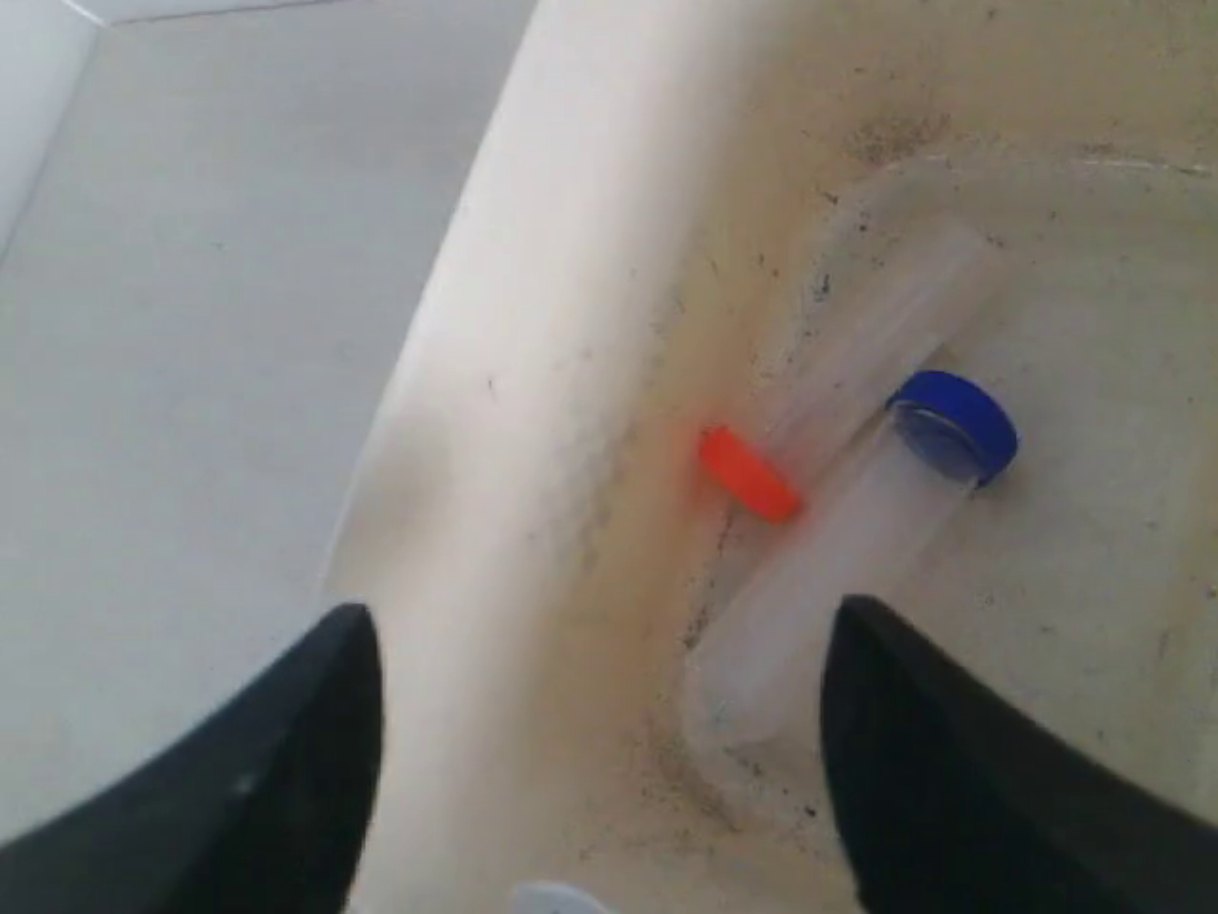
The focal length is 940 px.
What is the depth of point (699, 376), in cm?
29.9
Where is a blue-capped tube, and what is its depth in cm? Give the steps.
Location: (956, 423)
Opposite edges: (690, 746), (981, 391)
Span in pixels = √((981 − 690)² + (746 − 391)²) = 459 px
Physical span ≈ 13.9 cm
Depth = focal length × physical span / span in pixels = 940 × 13.9 / 459 = 28.5 cm
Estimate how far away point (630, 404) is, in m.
0.274
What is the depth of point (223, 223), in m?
0.521
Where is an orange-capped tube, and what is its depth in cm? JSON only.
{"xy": [746, 475], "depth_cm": 29.2}
